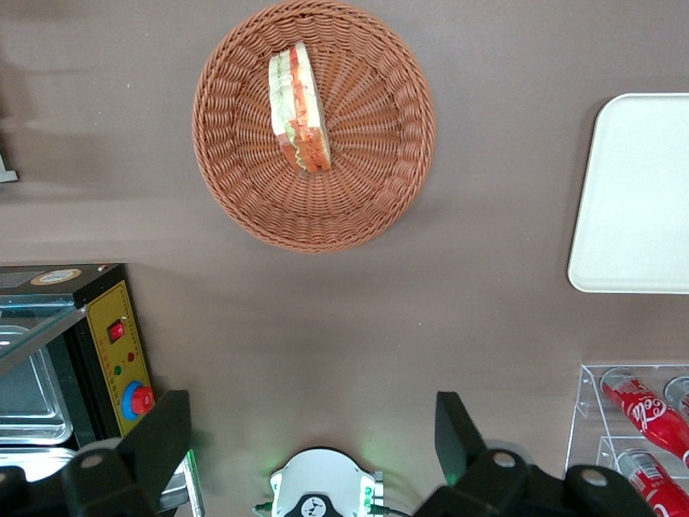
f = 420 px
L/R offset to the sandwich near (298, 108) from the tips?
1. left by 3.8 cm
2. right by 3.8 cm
1
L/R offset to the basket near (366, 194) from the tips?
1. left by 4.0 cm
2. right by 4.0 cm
2
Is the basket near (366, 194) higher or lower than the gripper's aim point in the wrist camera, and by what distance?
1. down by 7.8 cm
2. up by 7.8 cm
2
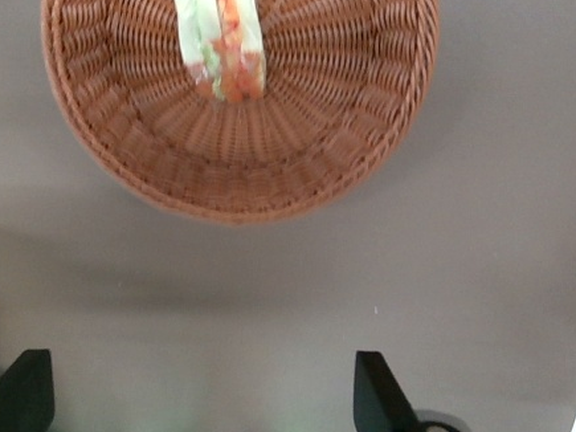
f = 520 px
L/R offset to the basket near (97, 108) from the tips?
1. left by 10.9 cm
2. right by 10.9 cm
1
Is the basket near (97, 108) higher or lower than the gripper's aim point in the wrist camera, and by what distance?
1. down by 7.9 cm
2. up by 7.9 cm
2
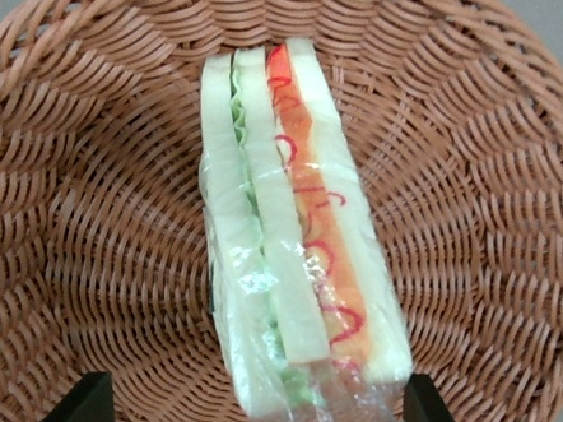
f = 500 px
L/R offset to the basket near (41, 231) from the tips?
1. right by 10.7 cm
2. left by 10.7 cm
2
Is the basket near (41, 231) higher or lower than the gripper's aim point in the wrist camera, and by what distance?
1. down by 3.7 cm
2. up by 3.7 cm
2
